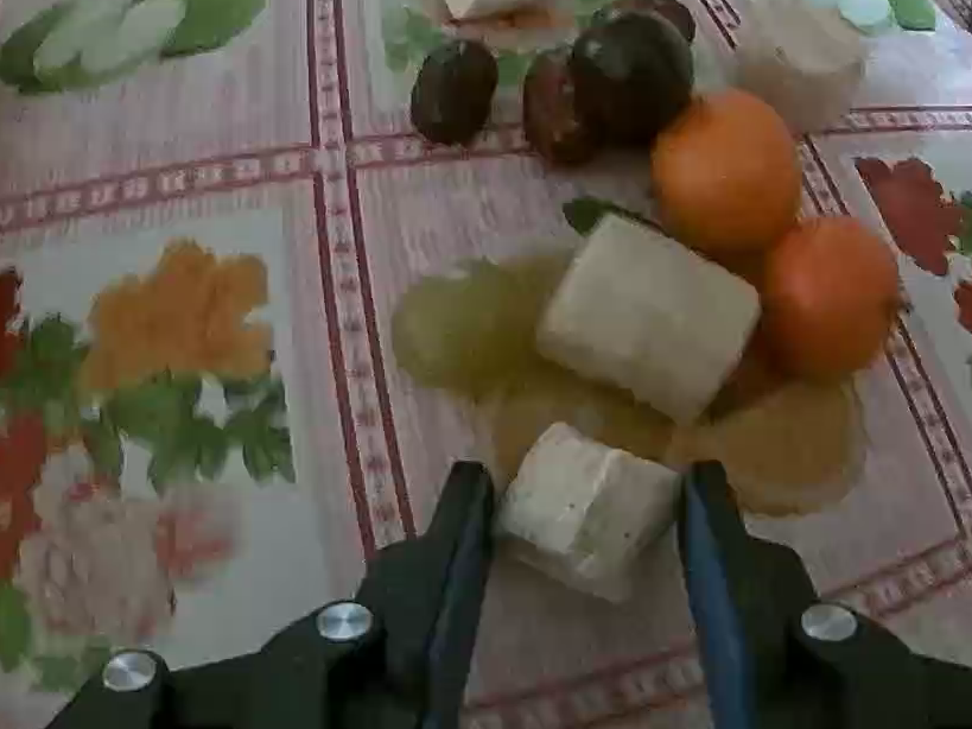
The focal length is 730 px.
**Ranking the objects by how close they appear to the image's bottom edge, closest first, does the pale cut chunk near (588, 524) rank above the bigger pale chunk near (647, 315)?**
Yes

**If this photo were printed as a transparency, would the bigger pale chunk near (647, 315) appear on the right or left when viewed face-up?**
Right

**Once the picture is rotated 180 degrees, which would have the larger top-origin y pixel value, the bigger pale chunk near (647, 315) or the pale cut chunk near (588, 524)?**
The bigger pale chunk

